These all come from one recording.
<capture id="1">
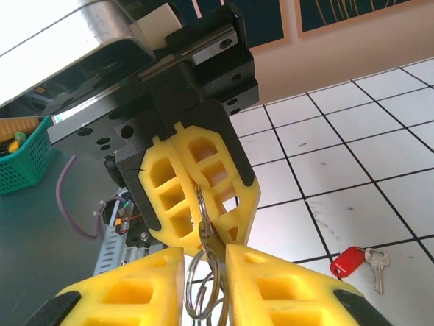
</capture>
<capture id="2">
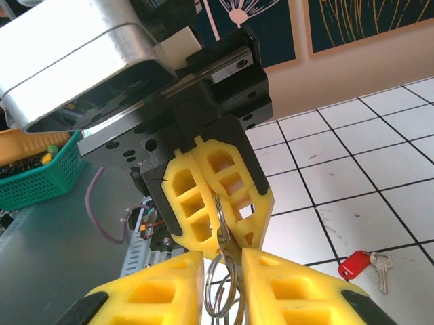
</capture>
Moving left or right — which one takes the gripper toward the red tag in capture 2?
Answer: right
